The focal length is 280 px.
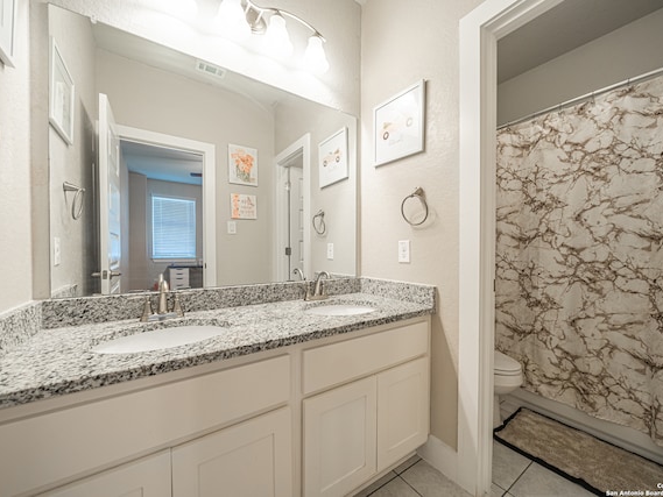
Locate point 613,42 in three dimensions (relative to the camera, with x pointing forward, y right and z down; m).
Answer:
(1.82, 1.83, -1.34)

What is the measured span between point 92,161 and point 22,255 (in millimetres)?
423

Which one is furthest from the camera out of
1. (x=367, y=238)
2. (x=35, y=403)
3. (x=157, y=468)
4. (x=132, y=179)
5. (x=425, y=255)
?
(x=367, y=238)

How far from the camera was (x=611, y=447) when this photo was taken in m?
1.54

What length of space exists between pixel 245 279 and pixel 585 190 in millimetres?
2038

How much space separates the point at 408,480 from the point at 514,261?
152 centimetres

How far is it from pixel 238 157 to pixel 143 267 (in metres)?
0.68

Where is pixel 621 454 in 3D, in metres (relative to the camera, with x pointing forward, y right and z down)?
(1.48, 1.53, 1.09)

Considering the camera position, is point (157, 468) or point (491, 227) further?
point (491, 227)

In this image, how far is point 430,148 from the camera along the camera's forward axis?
1.42 meters

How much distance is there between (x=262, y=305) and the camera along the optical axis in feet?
4.71

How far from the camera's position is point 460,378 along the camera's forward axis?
4.28 feet

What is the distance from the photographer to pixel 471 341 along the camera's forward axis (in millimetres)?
1254

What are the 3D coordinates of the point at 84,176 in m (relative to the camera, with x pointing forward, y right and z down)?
(1.10, -0.95, -0.28)

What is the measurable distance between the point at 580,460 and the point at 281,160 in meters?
2.24

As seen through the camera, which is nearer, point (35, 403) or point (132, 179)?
point (35, 403)

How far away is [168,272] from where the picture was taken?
1.27 metres

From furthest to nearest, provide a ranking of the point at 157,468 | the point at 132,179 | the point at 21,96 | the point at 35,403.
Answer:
1. the point at 132,179
2. the point at 21,96
3. the point at 157,468
4. the point at 35,403

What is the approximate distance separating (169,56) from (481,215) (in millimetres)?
1513

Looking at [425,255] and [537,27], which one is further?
[537,27]

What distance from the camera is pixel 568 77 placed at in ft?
6.69

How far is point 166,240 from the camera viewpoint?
4.18 feet

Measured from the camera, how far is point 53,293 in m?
1.01
